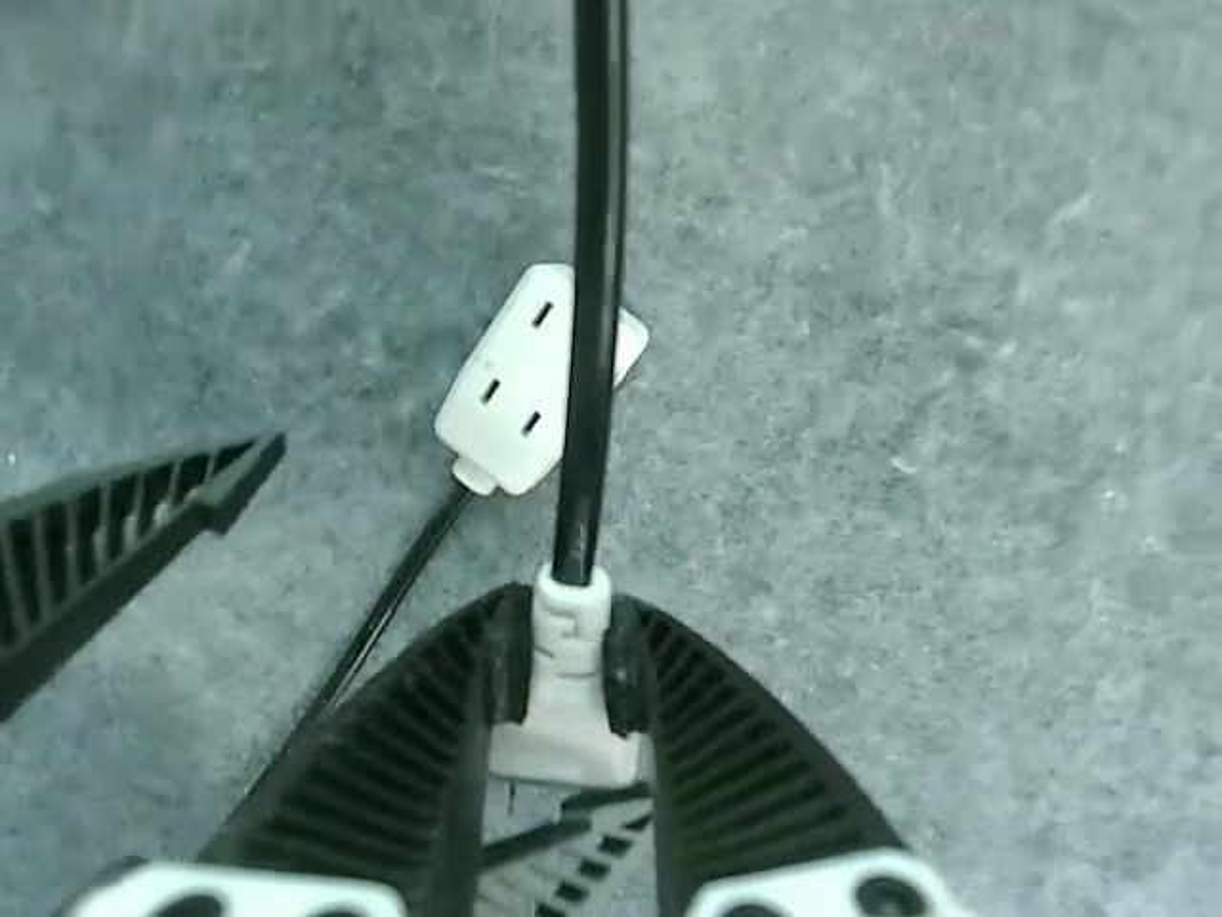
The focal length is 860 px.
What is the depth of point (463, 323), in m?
0.213
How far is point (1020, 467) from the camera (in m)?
0.201
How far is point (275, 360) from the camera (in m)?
0.221
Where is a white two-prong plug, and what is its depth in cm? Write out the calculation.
Location: (554, 698)
Edge pixels: (561, 785), (579, 587)
Apparent size = √((579 − 561)² + (785 − 587)²) = 199 px
True size ≈ 3.1 cm
Depth = focal length × true size ÷ apparent size = 860 × 3.1 ÷ 199 = 13.4 cm
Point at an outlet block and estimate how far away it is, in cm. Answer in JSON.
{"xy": [520, 381], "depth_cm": 19.4}
